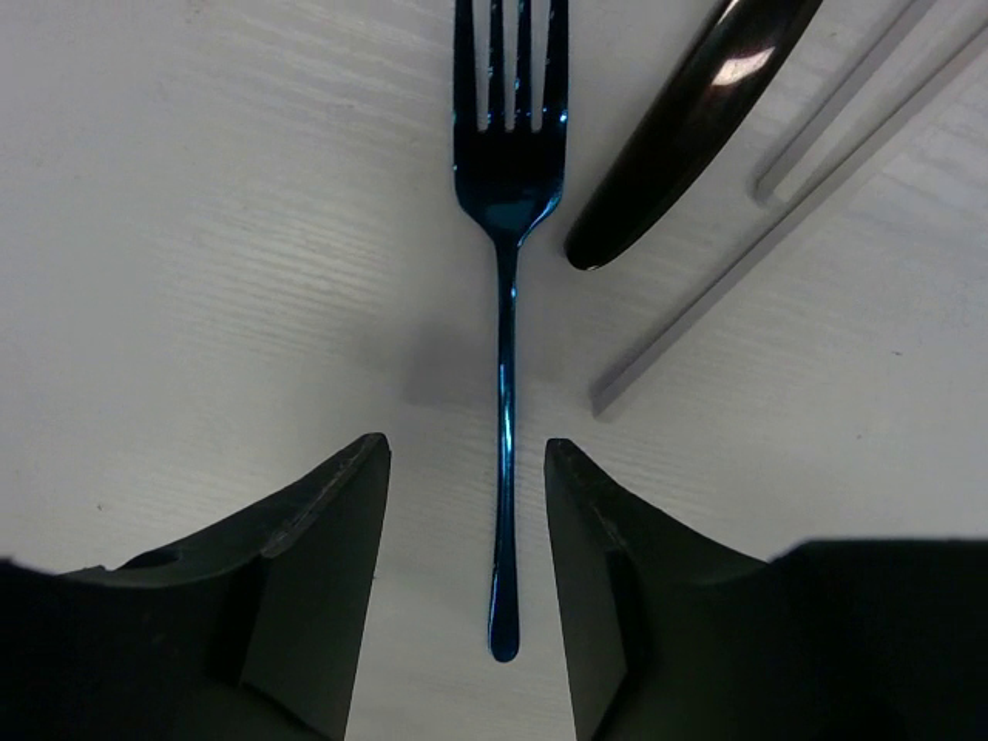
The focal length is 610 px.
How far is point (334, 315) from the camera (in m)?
0.149
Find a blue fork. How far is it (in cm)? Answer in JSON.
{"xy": [510, 170], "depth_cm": 12.6}
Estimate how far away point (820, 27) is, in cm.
11.5
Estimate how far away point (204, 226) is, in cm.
13.7
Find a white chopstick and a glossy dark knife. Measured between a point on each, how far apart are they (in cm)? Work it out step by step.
White chopstick: pixel (931, 99), depth: about 12.1 cm
Glossy dark knife: pixel (749, 37), depth: about 11.3 cm
Difference in the image plane: about 4.2 cm
Depth difference = 12.1 - 11.3 = 0.8 cm
Straight-line distance = sqrt(difference in the image plane^2 + depth difference^2) = sqrt(4.2^2 + 0.8^2) = 4.3 cm
